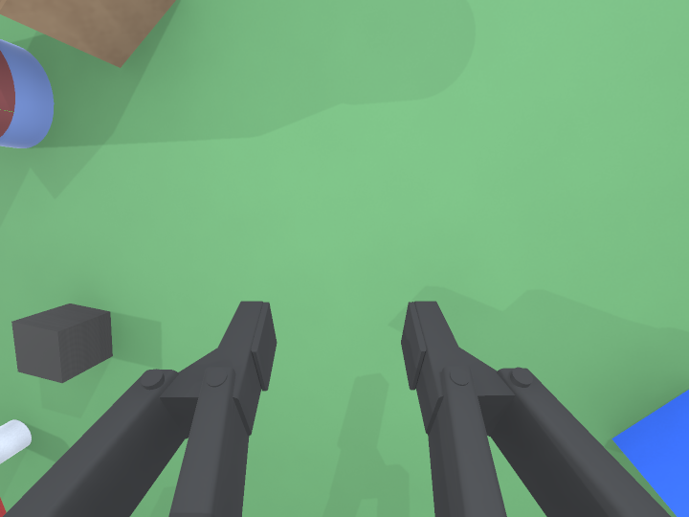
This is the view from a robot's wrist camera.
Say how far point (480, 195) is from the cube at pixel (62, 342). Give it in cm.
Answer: 18.9 centimeters
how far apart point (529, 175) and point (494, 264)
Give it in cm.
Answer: 3.4 centimeters
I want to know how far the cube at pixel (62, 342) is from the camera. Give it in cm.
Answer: 14.1 centimeters
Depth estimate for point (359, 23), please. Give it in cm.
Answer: 11.5 centimeters
